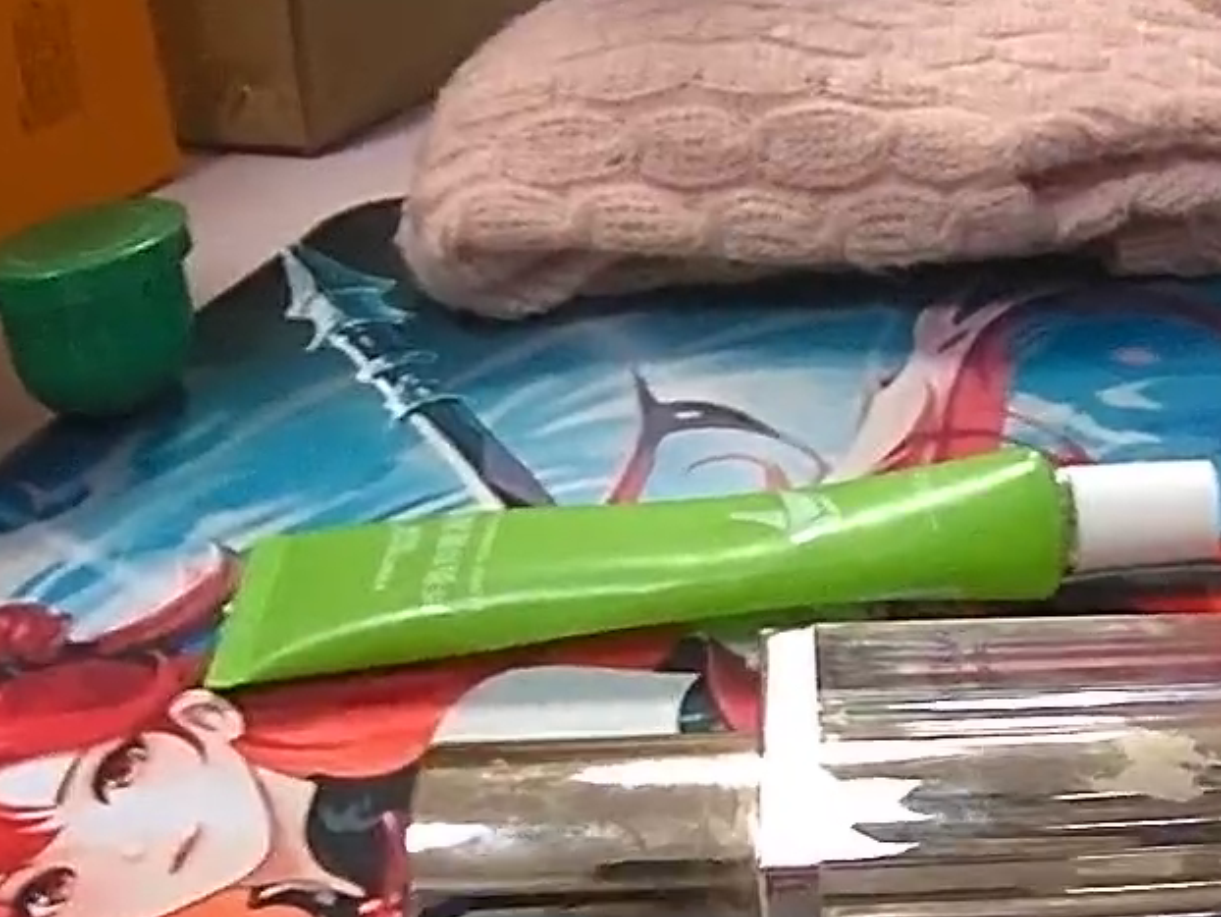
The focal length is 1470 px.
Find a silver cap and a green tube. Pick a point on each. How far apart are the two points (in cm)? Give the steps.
Silver cap: pixel (1009, 827), depth ≈ 14.3 cm
Green tube: pixel (656, 572), depth ≈ 21.0 cm
Difference in the image plane ≈ 5.1 cm
Depth difference = 21.0 - 14.3 = 6.7 cm
Straight-line distance = √(difference in the image plane² + depth difference²) = √(5.1² + 6.7²) = 8.4 cm
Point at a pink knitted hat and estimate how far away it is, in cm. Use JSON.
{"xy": [911, 140], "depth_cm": 29.3}
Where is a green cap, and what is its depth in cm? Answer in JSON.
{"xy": [87, 297], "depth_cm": 25.4}
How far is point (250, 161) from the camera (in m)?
0.421
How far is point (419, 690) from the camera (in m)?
0.209
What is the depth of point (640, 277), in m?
0.313
